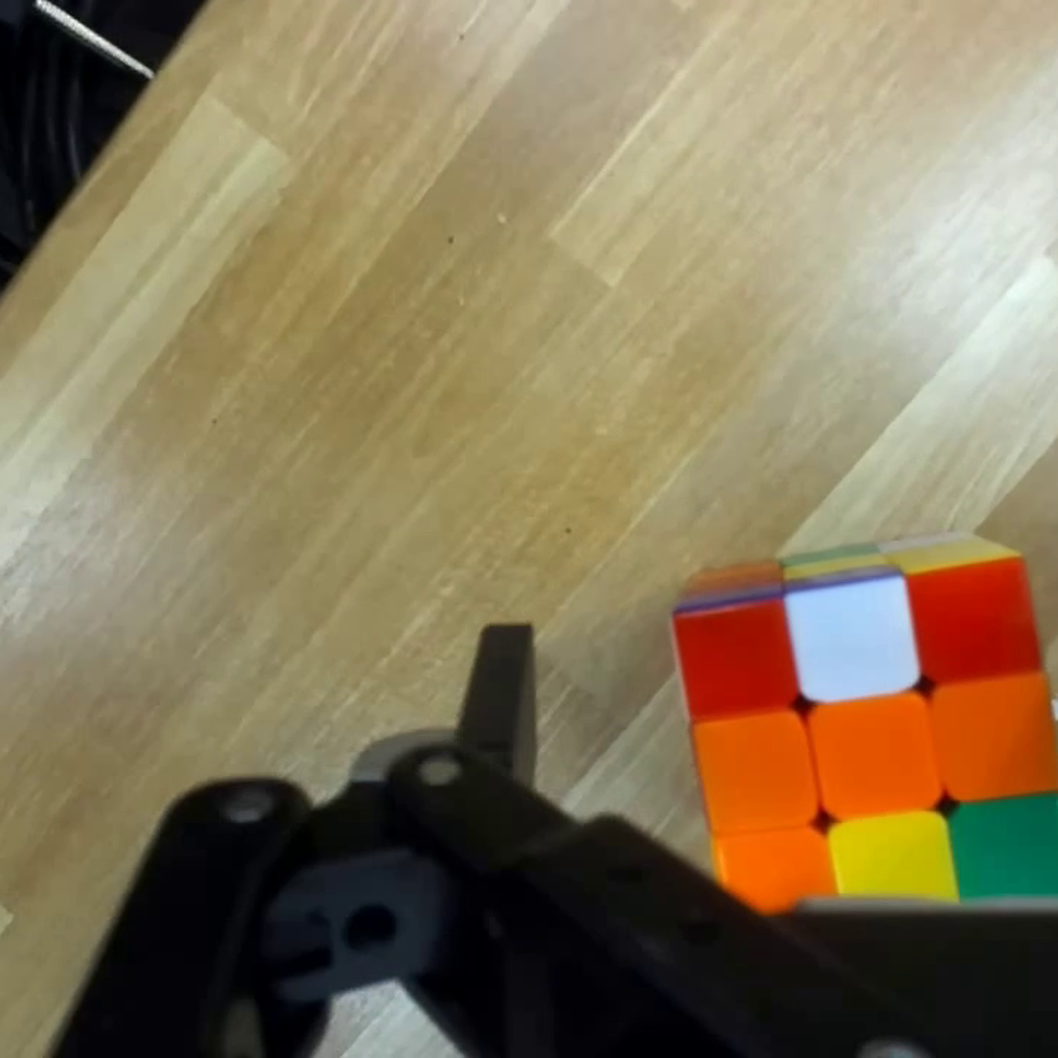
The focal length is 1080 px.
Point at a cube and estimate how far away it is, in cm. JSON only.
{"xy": [855, 648], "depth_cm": 15.5}
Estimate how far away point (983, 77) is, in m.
0.210
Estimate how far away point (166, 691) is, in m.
0.237
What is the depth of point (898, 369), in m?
0.215
